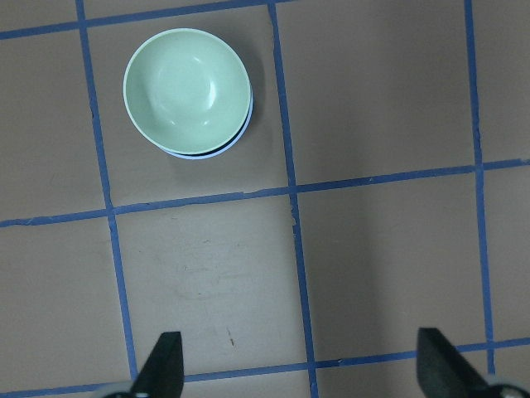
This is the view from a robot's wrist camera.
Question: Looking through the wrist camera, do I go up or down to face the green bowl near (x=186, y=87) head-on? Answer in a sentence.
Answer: Going by the hand-eye camera, the hand must shift toward the green bowl near (x=186, y=87) up.

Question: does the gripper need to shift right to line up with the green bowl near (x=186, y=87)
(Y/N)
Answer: N

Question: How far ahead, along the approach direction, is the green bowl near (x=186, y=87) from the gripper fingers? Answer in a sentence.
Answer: Ignoring sideways offset, the green bowl near (x=186, y=87) is ahead of the fingertips along the gripper's axis by 33.6 centimeters.

